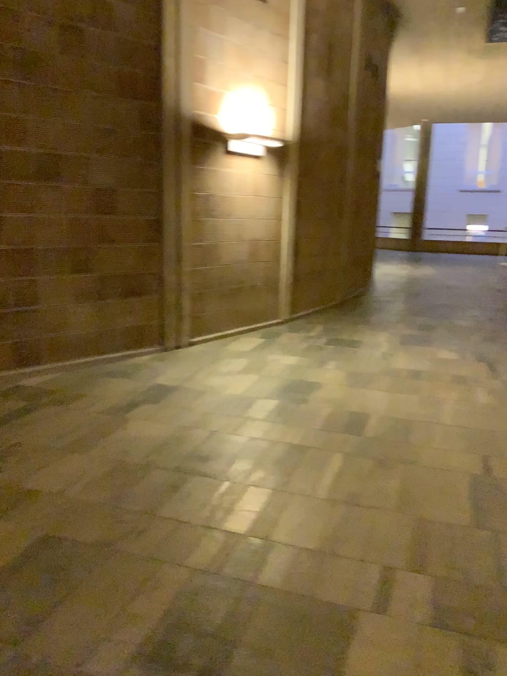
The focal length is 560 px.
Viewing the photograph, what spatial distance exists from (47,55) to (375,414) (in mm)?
3817

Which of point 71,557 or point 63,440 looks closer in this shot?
point 71,557

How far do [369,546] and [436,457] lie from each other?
114cm

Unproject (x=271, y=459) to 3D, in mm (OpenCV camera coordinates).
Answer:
(116, 762, 3328)

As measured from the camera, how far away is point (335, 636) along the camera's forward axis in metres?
1.94

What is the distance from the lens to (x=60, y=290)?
4.93 m

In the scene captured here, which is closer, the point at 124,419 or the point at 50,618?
the point at 50,618

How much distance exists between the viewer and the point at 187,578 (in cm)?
223

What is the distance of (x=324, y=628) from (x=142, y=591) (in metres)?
0.69

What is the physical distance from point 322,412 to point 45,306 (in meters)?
2.53

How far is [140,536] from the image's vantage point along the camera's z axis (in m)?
2.51

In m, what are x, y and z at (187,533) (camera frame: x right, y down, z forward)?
(-0.29, 0.92, 2.54)

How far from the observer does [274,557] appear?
238 centimetres

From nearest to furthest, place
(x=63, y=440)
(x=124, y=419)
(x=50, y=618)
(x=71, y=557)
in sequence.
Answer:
(x=50, y=618) → (x=71, y=557) → (x=63, y=440) → (x=124, y=419)

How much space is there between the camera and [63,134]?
4711 millimetres

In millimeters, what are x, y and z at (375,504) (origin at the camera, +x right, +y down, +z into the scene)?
(617, 875, 2834)

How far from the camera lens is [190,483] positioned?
9.90 feet

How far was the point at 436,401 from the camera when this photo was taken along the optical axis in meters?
4.46

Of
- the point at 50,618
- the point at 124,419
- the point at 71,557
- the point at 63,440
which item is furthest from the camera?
the point at 124,419

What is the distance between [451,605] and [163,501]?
54.8 inches

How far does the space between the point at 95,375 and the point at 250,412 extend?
5.21 feet

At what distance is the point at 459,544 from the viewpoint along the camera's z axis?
2.51 metres
